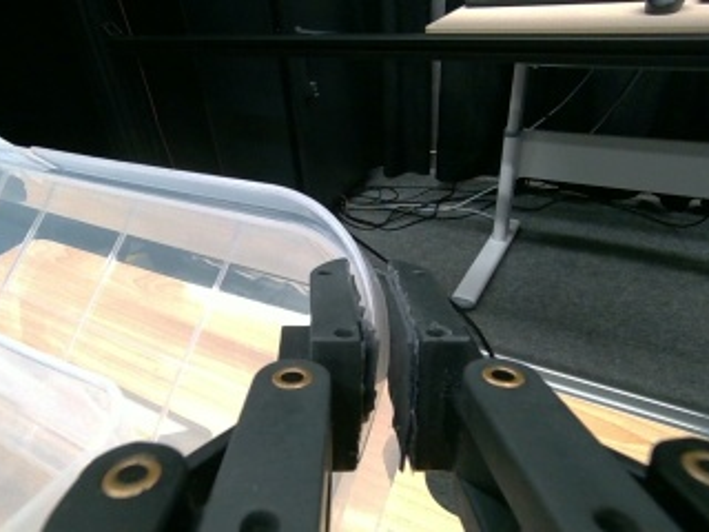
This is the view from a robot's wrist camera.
Depth check: is pixel (100, 58) in front of pixel (200, 149) from the camera's point of view? Write 1 for yes and 0 for no.
1
Does pixel (639, 213) or pixel (23, 131) sit farther from the camera?
The more distant is pixel (639, 213).
Which is nearer to us in this shot, pixel (636, 377) or pixel (227, 80)?
Pixel (636, 377) is nearer.
What's the range from the camera to pixel (690, 362)?
Roughly 4.0 ft from the viewpoint.
